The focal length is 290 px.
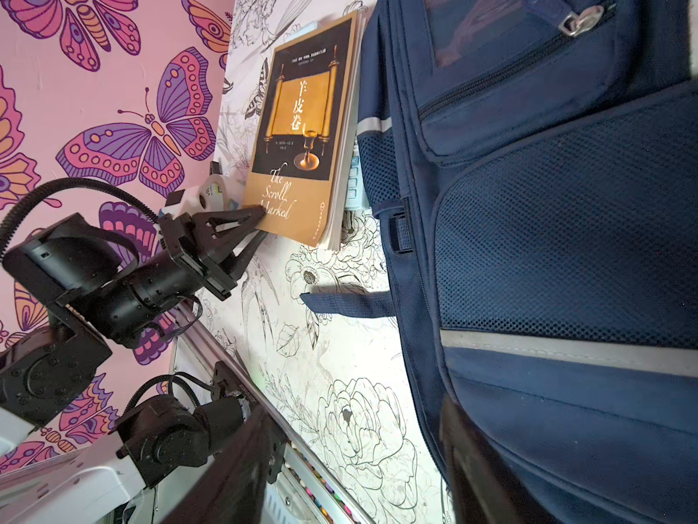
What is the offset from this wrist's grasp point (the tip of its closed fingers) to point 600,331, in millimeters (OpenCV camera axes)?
(111, -20, 34)

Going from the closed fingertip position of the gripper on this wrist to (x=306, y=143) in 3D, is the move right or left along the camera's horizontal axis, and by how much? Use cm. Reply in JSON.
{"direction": "left", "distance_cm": 4.6}

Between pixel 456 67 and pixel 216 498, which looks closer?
pixel 216 498

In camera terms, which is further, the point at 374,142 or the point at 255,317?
the point at 255,317

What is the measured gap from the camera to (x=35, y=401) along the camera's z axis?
0.261m

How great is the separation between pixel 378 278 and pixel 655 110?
217 millimetres

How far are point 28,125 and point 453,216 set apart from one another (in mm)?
608

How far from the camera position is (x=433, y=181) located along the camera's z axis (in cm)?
20.5

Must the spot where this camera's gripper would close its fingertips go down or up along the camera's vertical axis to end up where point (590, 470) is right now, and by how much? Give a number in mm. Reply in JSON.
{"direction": "down", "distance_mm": 36}

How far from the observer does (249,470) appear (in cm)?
7.8

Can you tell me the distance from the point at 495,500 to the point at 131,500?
418mm

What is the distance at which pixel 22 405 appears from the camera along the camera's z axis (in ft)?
0.838

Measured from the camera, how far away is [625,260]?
12.4cm

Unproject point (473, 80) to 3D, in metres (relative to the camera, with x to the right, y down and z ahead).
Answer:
(0.080, -0.110, 0.186)

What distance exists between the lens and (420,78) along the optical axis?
21.2 centimetres

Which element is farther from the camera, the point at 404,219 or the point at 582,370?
the point at 404,219

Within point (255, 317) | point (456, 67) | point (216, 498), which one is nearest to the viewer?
point (216, 498)

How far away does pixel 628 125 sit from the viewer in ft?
0.412

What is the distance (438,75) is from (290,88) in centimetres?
19.6

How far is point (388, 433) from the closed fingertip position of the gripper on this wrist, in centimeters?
22.5

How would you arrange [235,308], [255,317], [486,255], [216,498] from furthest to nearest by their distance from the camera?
[235,308] > [255,317] > [486,255] > [216,498]

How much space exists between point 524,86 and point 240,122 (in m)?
0.447

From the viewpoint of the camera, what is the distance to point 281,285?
0.409 m

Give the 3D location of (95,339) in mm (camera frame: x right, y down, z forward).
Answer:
(-239, 68, 285)

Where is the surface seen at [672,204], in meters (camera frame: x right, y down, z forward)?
(0.129, -0.022, 0.115)

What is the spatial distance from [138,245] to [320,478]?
507 millimetres

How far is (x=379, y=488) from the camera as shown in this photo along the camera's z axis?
0.972 feet
